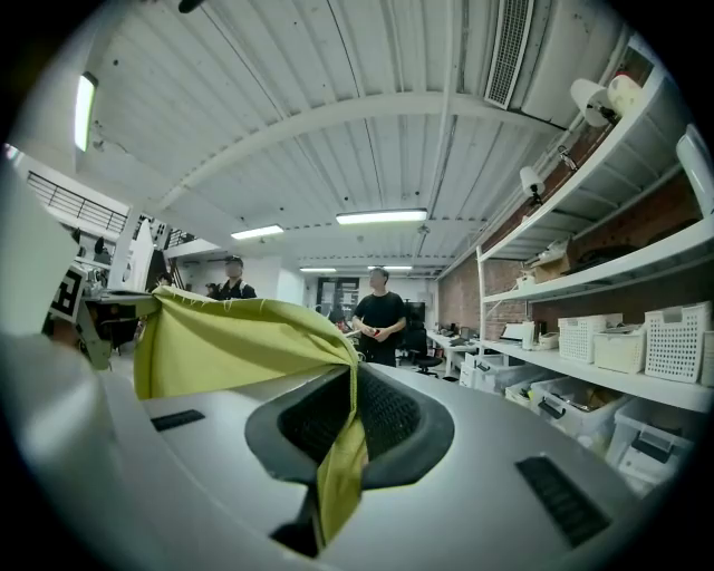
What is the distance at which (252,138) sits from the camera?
1228mm

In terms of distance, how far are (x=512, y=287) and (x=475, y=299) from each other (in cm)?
116.1

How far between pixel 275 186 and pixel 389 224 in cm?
202.5

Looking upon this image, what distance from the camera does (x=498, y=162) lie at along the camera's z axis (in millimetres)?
1335

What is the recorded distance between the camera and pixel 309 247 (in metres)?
4.425

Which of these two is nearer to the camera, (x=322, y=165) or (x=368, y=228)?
(x=322, y=165)

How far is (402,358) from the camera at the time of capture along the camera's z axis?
3966 millimetres

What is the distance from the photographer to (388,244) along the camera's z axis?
3962 millimetres

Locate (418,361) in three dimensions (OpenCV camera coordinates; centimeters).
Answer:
(109.2, 141.6, 275.5)

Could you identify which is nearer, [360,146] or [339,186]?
[360,146]

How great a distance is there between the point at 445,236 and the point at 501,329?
2134 millimetres

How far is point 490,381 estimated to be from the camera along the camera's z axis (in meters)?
1.033

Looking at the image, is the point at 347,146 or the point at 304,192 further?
the point at 304,192

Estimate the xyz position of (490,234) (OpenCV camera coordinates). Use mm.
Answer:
(2101, -753, 2230)

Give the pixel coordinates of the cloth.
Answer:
[224,335]

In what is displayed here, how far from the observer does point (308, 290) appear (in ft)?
18.489

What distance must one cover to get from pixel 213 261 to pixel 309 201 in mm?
5035

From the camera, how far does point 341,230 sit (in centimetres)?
336.7
